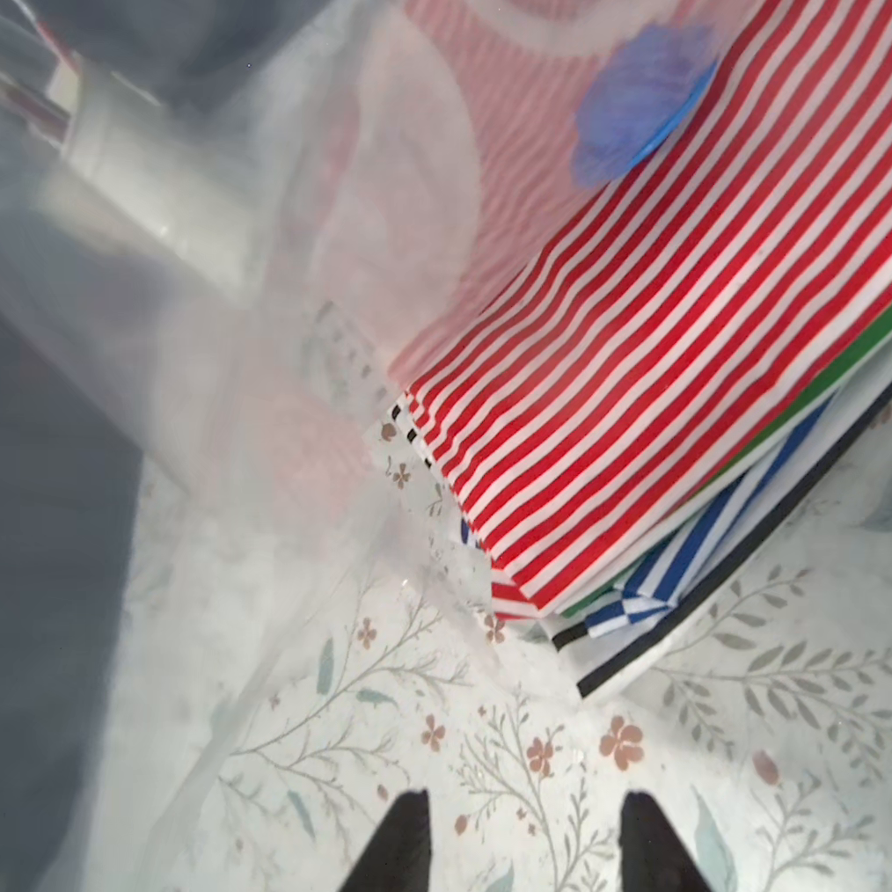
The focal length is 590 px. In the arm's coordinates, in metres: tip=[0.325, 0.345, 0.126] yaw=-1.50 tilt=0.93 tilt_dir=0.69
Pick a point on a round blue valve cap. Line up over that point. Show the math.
Round blue valve cap: at (632, 100)
Going straight down, the gripper lands at: (756, 749)
Error right in the picture ~ -0.009 m
Error up in the picture ~ 0.190 m
Picture right, in the arm's axes = (cos(yaw), sin(yaw)) = (cos(-1.50), sin(-1.50)) = (0.071, -0.997)
Picture up, in the arm's axes = (-sin(yaw), cos(yaw)) = (0.997, 0.071)
Move = error right * picture right + error up * picture up = -0.009 * (0.071, -0.997) + 0.190 * (0.997, 0.071) = (0.189, 0.022) m
Target = tip + move = (0.325, 0.345) + (0.189, 0.022) = (0.514, 0.367) m
Length of the move = sqrt(0.189**2 + 0.022**2) = 0.190 m
Lined up to begin with (within 0.02 m)? 0.190 >= 0.02, so no
